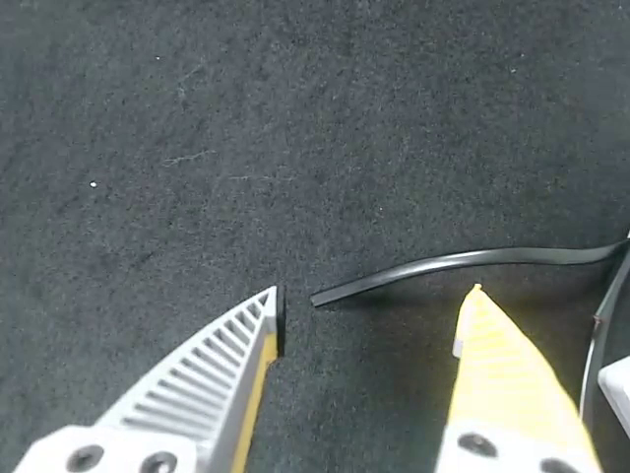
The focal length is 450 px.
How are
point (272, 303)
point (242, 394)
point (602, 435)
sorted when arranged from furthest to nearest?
point (602, 435) > point (272, 303) > point (242, 394)

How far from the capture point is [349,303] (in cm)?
16.5

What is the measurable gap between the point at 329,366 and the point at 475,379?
78 millimetres

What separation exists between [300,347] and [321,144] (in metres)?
0.08

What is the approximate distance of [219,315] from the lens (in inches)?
6.64

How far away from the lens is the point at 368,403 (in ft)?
0.52

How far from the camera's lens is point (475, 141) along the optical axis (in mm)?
171

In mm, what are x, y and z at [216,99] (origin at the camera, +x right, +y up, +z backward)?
(-36, 53, -183)

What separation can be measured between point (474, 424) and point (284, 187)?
0.11 m

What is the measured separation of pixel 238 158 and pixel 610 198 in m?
0.14

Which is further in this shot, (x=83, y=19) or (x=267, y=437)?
(x=83, y=19)

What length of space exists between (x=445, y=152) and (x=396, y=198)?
2.6cm

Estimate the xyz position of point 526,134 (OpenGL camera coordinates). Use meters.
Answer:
(0.083, 0.036, -0.169)

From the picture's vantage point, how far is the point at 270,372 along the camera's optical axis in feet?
0.54

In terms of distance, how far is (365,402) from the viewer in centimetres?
15.9

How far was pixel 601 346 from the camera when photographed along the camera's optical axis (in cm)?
15.4

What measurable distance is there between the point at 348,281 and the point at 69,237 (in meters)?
0.11

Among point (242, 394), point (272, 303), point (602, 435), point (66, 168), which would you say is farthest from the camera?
point (66, 168)

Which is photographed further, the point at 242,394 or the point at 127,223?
the point at 127,223

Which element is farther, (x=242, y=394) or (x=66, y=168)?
(x=66, y=168)

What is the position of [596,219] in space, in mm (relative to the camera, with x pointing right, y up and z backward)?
(105, 4, -162)

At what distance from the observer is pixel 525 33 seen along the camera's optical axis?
17.6 cm

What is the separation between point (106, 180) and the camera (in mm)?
182
